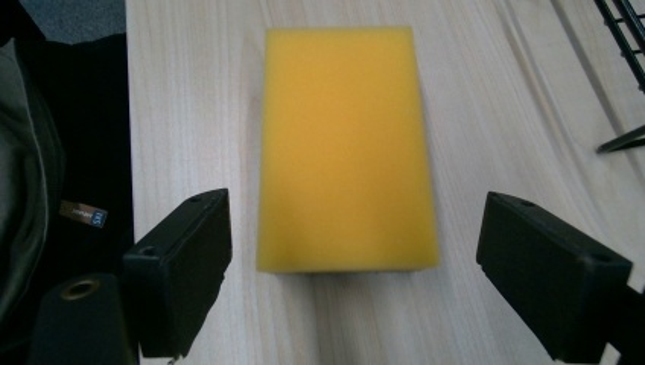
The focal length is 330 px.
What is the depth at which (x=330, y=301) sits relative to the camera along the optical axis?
5.95 inches

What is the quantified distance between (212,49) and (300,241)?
0.428 ft

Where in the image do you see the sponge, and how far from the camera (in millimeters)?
(346, 149), 136 millimeters

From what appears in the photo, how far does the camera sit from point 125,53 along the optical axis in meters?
0.30

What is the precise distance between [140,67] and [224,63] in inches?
1.87

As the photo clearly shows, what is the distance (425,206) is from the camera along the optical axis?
0.13 m

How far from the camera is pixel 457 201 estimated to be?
0.537 ft

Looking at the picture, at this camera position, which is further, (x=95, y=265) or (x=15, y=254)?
(x=95, y=265)

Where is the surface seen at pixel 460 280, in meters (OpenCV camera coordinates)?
(0.064, 0.046, 0.153)

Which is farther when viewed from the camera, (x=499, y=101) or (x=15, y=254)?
(x=15, y=254)

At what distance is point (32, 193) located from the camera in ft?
0.79

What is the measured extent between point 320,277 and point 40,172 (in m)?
0.24

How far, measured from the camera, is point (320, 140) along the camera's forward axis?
13.7 cm

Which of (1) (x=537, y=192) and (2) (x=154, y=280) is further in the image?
(1) (x=537, y=192)

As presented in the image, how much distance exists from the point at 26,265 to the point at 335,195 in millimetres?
238

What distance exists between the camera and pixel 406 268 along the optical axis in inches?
4.94

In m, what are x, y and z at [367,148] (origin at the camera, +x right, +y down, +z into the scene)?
(0.019, -0.014, 0.136)

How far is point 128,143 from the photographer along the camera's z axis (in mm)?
277
